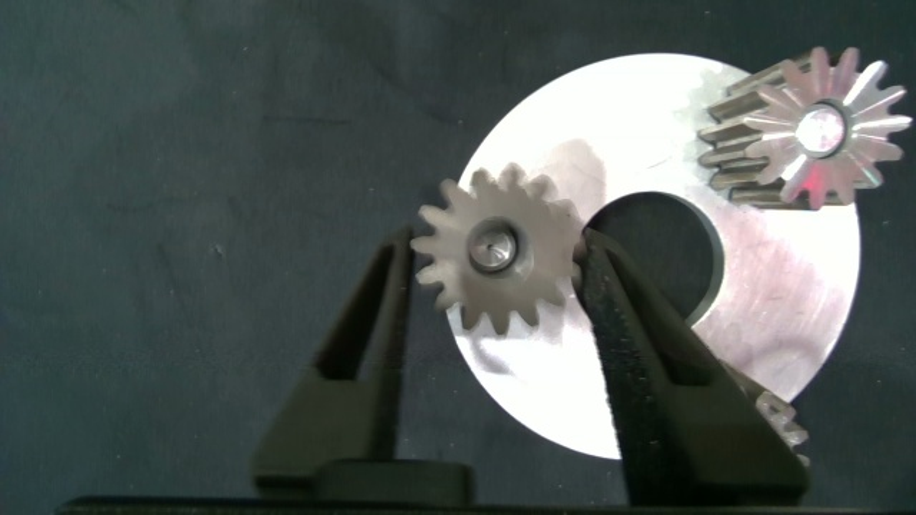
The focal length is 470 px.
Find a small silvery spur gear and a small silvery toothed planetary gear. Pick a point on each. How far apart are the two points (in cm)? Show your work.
Small silvery spur gear: pixel (501, 245), depth ≈ 11.8 cm
Small silvery toothed planetary gear: pixel (803, 129), depth ≈ 12.1 cm
Gap in the image plane ≈ 8.6 cm
Depth gap = 12.1 - 11.8 = 0.3 cm
Total distance = √(gap in the image plane² + depth gap²) = √(8.6² + 0.3²) = 8.6 cm
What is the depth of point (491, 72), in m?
0.156
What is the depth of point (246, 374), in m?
0.172
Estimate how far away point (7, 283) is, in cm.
17.1
